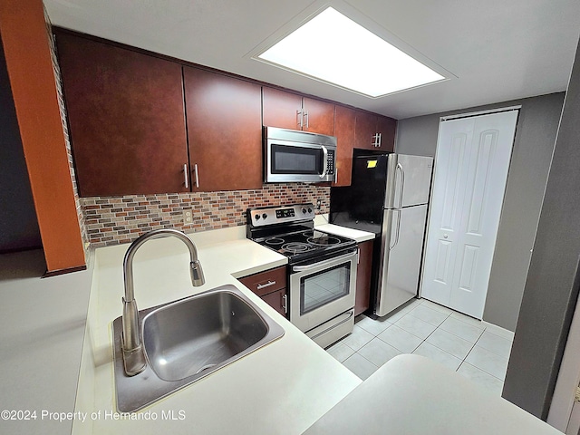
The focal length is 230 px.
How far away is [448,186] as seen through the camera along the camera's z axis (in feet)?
8.72

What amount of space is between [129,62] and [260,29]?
0.78 m

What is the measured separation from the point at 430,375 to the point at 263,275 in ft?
3.65

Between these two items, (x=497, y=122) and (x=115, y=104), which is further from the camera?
(x=497, y=122)

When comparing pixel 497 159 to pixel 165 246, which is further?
pixel 497 159

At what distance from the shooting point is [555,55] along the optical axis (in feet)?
4.39

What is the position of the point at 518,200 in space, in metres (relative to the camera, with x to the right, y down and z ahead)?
(2.17, -0.16, 2.20)

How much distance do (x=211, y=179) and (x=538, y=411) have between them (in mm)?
1960

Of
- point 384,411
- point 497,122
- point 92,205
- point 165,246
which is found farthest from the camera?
point 497,122

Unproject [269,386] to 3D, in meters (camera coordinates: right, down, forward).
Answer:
(-0.06, 0.49, 0.68)

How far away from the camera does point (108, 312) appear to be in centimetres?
102

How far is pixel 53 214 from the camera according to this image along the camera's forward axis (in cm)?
105

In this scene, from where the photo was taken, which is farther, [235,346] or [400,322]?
[400,322]

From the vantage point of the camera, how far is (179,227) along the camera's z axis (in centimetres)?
177

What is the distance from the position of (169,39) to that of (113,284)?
4.43ft

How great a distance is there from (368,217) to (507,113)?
1606 mm

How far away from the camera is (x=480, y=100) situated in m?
2.17

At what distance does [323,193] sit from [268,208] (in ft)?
2.67

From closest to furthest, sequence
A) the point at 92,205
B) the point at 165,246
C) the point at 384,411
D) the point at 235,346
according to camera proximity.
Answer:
the point at 384,411, the point at 235,346, the point at 92,205, the point at 165,246

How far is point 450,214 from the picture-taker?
2660mm

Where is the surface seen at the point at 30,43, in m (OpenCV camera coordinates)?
(-1.04, -0.69, 0.93)

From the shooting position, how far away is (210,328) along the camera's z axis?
1.21 metres

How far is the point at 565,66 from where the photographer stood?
1.46m
